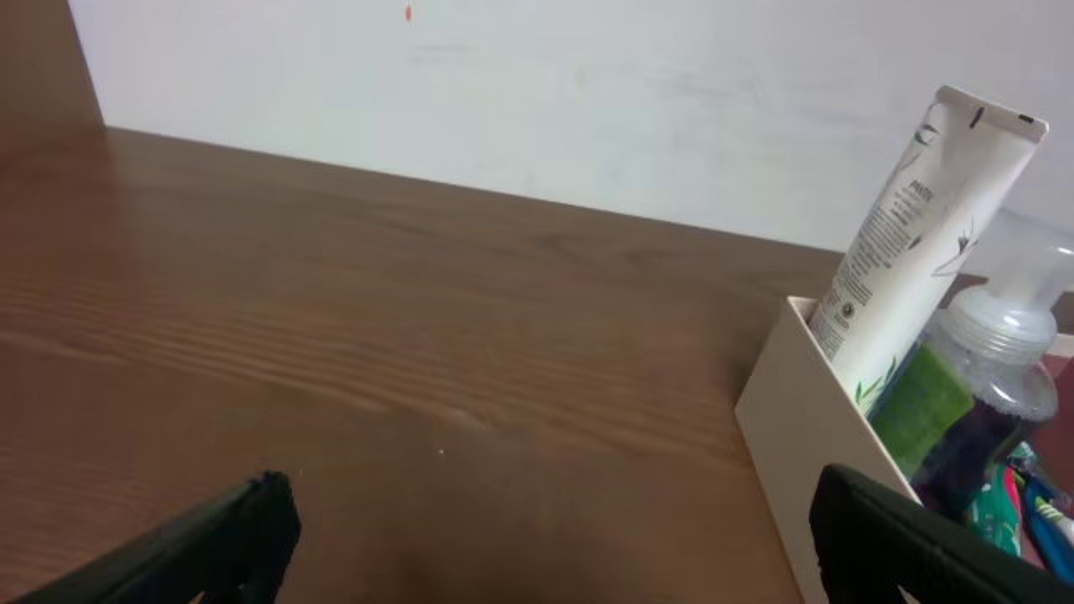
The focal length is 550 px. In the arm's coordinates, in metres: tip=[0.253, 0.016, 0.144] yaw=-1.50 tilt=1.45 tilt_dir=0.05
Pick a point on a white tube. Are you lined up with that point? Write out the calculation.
White tube: at (964, 160)
Spot straight below the gripper: below the picture
Gap right in the picture ≈ 0.174 m
Gap up in the picture ≈ 0.160 m
Picture right, in the arm's axes = (cos(yaw), sin(yaw)) = (cos(-1.50), sin(-1.50)) = (0.071, -0.997)
Picture up, in the arm's axes = (-sin(yaw), cos(yaw)) = (0.997, 0.071)
Move = gap right · picture right + gap up · picture up = 0.174 · (0.071, -0.997) + 0.160 · (0.997, 0.071) = (0.172, -0.162) m
Target = tip + move = (0.253, 0.016) + (0.172, -0.162) = (0.425, -0.146) m
Length of the move = √(0.172² + (-0.162)²) = 0.236 m
Lined up (within 0.02 m)? 0.236 ≥ 0.02, so no
